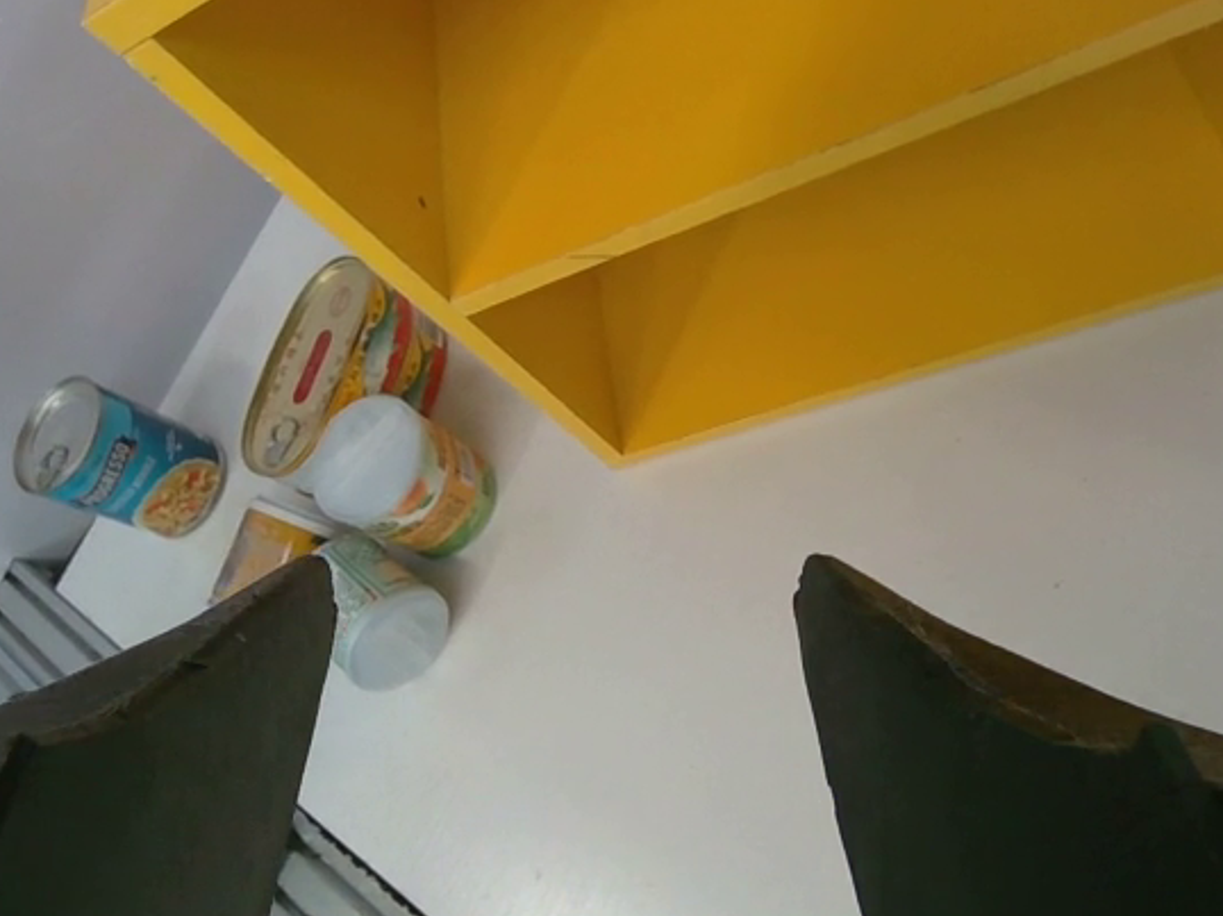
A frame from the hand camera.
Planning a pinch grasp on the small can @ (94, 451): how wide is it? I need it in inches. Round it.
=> about 3 inches
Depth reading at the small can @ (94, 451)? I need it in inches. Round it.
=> about 23 inches
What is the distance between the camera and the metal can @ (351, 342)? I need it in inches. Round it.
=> about 21 inches
